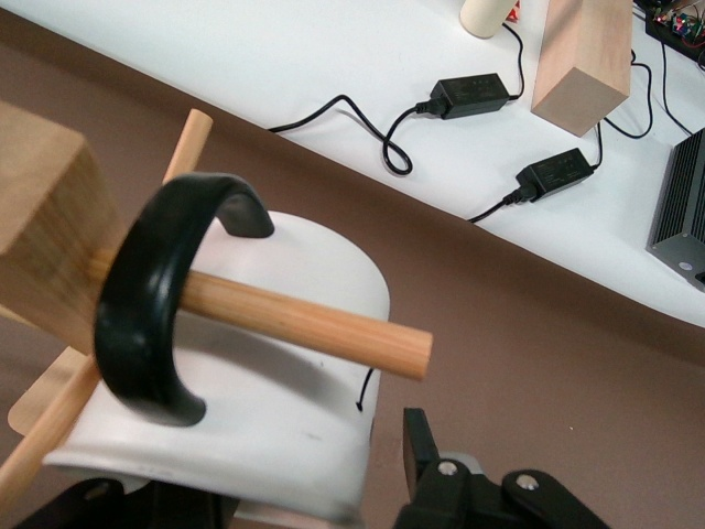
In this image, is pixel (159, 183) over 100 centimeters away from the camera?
no
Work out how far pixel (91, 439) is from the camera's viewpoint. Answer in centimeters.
approximately 9.5 centimeters
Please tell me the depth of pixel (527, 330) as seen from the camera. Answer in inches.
approximately 19.4 inches
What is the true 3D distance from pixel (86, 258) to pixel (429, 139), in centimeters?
approximately 52.9 centimeters
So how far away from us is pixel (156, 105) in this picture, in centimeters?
approximately 45.3 centimeters
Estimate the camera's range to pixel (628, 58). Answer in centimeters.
approximately 61.6 centimeters
